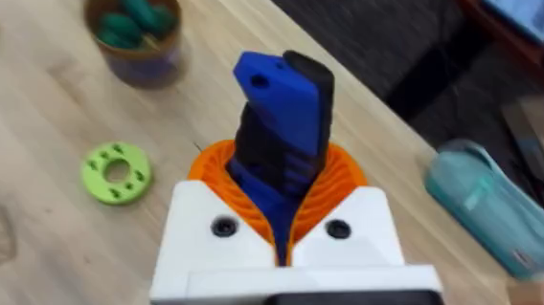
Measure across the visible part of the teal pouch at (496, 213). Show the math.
Physical size ≈ 10.8 cm
Edges: (474, 236), (520, 190)
Size in pixels = √((520 - 474)² + (236 - 190)²) = 65 px
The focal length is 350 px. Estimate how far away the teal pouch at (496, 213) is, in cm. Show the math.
Depth = focal length × physical size / size in pixels = 350 × 10.8 / 65 = 58.2 cm
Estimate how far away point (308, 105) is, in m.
0.165
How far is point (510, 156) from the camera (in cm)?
203.6
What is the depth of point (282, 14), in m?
0.711
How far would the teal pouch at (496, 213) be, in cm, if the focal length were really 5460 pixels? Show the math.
Depth = focal length × physical size / size in pixels = 5460 × 10.8 / 65 = 907.2 cm
